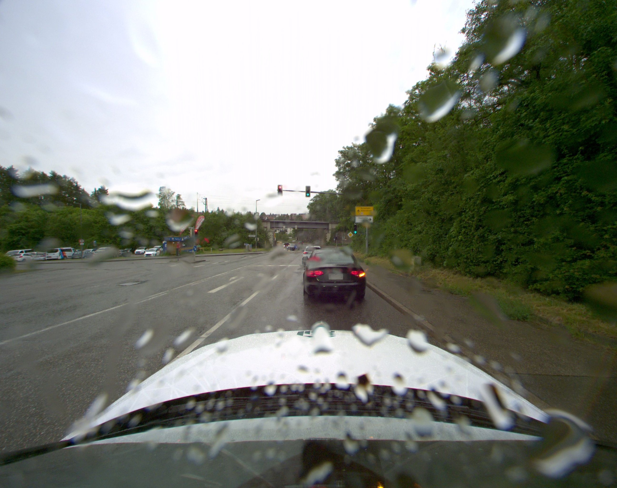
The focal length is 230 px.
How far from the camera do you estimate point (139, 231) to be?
52705 mm

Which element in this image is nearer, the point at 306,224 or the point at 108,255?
the point at 108,255

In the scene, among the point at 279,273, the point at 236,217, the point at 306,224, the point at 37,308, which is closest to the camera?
the point at 37,308

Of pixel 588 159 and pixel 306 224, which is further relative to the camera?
pixel 306 224

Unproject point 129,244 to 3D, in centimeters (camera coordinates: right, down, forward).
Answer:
(-4109, 51, 5185)

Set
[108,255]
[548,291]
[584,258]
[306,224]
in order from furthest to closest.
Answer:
[306,224] > [108,255] > [548,291] > [584,258]

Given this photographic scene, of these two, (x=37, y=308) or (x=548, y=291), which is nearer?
(x=548, y=291)

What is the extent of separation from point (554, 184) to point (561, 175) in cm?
20

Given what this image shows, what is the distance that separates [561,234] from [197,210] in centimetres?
7754

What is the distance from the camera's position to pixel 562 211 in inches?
184

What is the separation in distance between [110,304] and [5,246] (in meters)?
72.6

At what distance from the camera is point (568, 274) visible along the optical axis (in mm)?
4546

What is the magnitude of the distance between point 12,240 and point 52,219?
11.5 m

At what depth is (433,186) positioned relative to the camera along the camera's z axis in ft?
34.8

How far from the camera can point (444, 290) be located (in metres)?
7.33

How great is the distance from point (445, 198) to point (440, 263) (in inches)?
103

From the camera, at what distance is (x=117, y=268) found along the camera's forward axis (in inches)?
733

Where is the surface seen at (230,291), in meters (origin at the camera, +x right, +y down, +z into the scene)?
(-2.70, 1.59, 7.60)

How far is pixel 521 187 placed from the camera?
17.9ft

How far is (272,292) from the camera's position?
764 cm

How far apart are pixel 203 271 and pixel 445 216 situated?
1288cm

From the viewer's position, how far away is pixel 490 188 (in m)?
6.97

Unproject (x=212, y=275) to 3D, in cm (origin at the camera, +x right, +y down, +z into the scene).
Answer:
(-521, 168, 1204)
